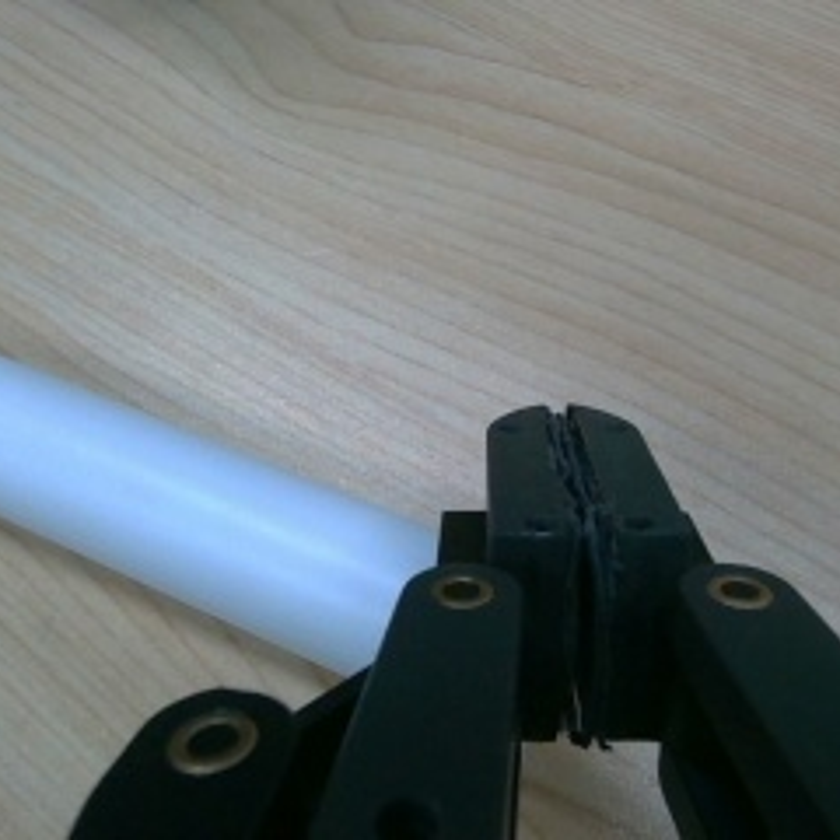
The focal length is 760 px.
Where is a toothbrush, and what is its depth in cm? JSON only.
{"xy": [253, 544], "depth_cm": 10.4}
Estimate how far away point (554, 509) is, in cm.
8.1
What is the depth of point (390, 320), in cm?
15.2
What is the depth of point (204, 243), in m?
0.161
